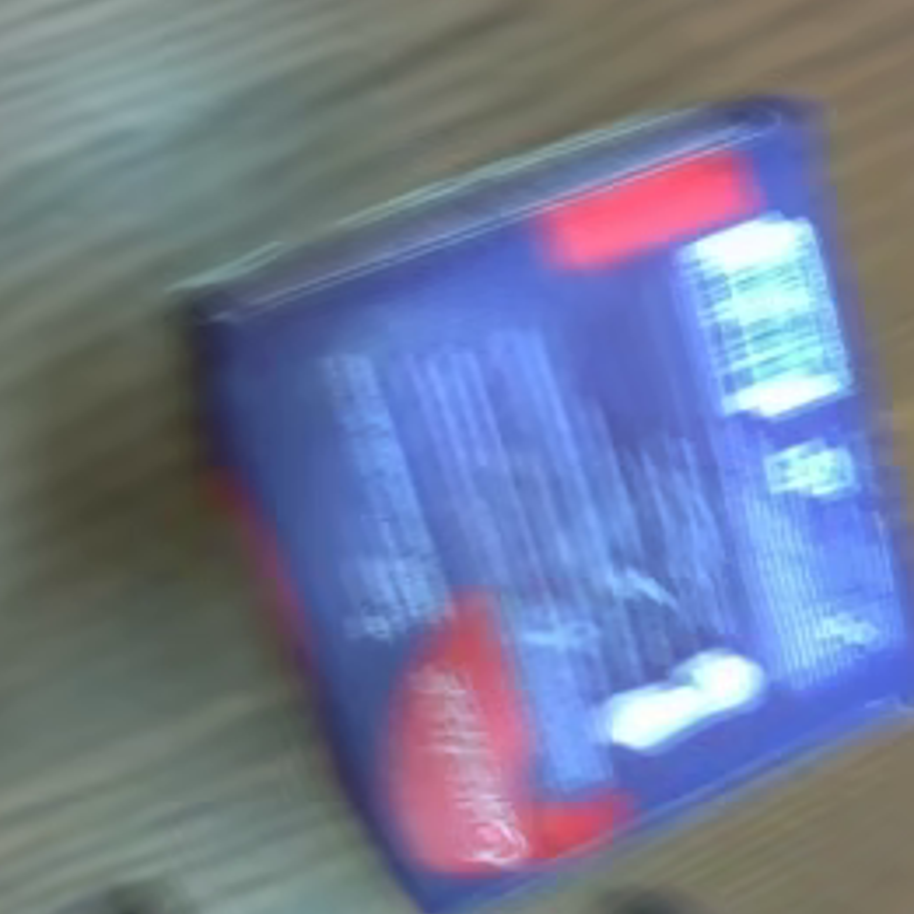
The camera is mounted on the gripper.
Copying the photo's arrangement of the barcode and the package onto a shelf, which side would the barcode occupy, right or left?
=> Right
With scissors working up from the picture's bottom, which of the barcode or the package do they reach first?
=> The package
If the barcode tows the package behind it, which way is the pair heading in the image, left or right?
=> Right
